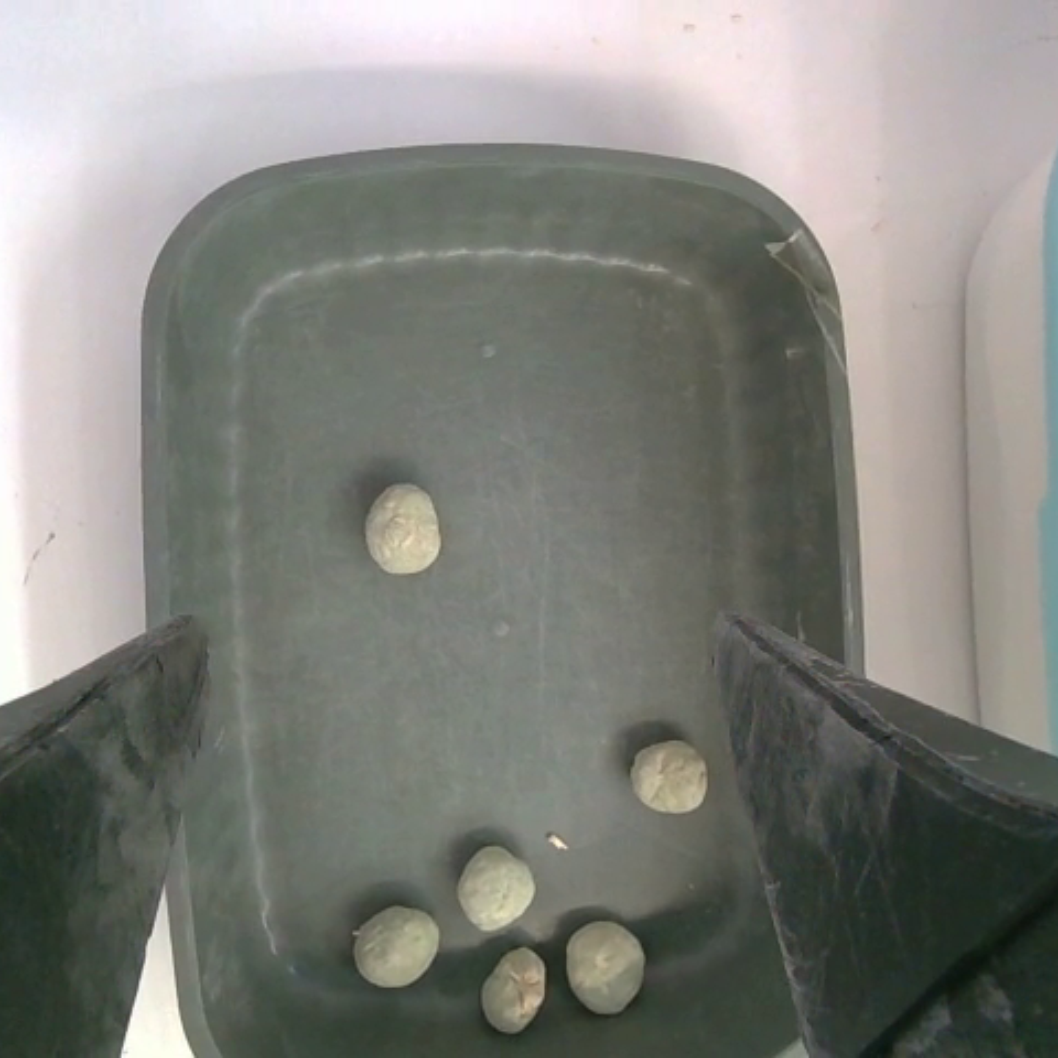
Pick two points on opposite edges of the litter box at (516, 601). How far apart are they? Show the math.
Physical size ≈ 25.5 cm
Edges: (150, 601), (856, 601)
Size in pixels = 856 − 150 = 706 px
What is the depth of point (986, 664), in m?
0.376
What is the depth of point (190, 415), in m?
0.319
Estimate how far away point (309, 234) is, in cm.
33.2
